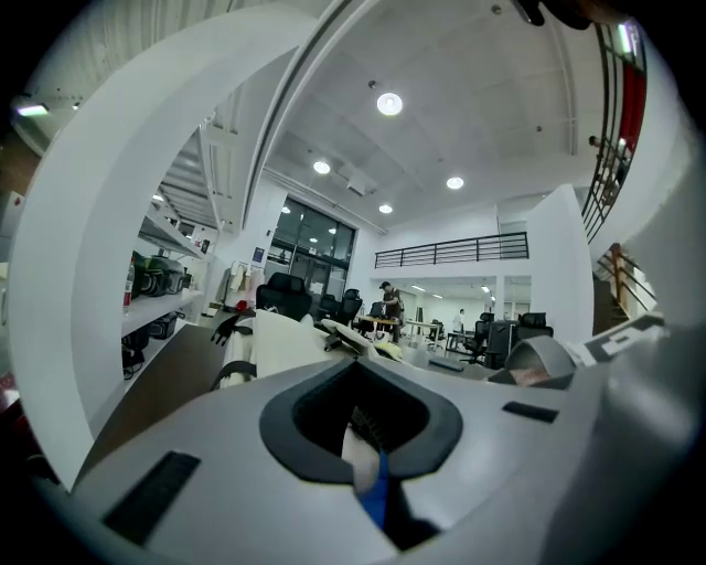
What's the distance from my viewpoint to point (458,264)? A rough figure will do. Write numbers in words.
Four hundred ninety centimetres.
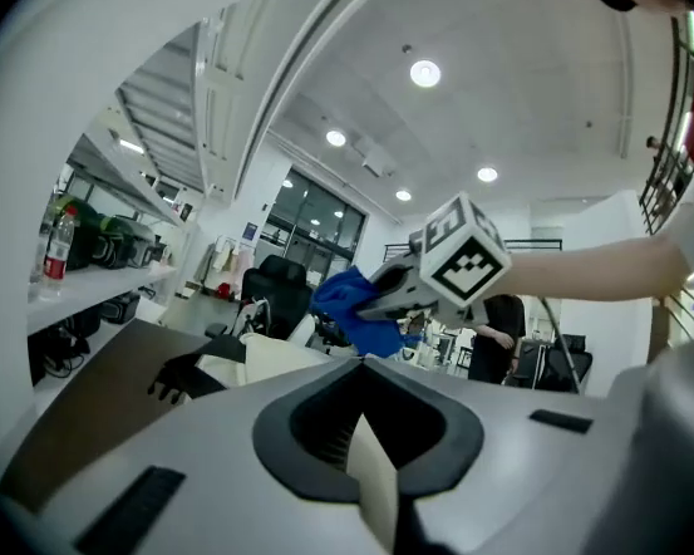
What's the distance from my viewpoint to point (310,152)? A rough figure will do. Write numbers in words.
Five hundred twenty-one centimetres.
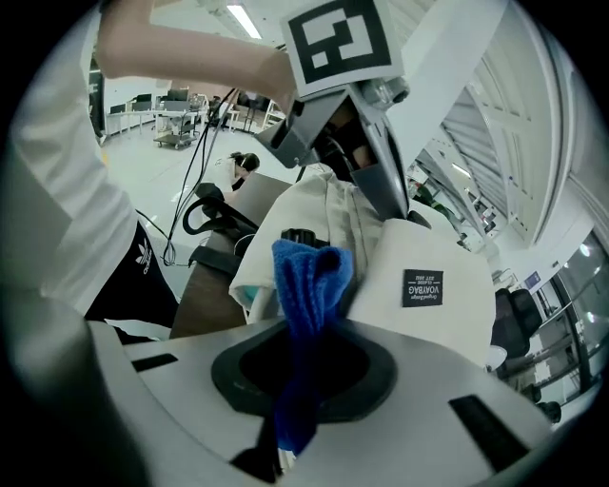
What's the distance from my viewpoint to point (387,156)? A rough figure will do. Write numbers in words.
Nine centimetres.
